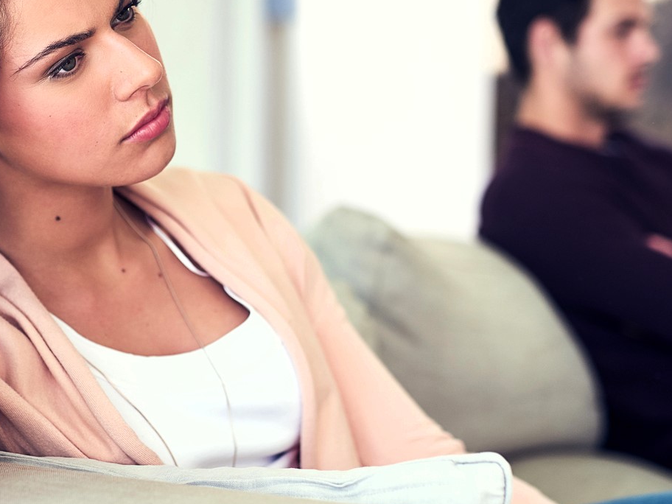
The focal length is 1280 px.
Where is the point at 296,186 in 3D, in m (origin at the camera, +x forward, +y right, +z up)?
(4.67, -0.14, 0.24)

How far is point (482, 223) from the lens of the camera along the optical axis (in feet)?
7.38

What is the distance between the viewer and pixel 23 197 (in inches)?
46.4

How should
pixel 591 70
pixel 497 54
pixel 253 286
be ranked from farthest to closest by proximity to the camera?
pixel 497 54, pixel 591 70, pixel 253 286

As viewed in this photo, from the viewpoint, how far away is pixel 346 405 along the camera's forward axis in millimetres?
1346

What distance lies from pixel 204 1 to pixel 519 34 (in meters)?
2.39

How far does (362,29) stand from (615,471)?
2.83m

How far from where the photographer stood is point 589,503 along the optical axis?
168cm

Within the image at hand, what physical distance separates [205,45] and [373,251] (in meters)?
2.75

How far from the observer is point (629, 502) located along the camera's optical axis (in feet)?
4.60

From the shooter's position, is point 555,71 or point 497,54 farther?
point 497,54

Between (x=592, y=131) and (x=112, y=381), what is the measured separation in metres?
1.34

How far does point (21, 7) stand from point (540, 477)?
1133mm

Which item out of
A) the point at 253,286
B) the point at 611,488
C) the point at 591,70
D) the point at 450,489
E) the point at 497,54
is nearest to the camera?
the point at 450,489

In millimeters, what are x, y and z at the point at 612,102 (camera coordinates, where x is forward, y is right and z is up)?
(2240, 472, 256)

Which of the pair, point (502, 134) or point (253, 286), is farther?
point (502, 134)

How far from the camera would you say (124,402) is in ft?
3.78

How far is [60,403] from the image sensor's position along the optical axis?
42.3 inches

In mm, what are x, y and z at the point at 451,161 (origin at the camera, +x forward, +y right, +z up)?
(4493, 398, 317)

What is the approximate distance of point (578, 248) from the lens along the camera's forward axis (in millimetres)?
2081

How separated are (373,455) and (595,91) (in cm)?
109

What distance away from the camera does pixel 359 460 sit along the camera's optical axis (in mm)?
1346

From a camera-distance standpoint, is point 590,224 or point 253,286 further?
point 590,224
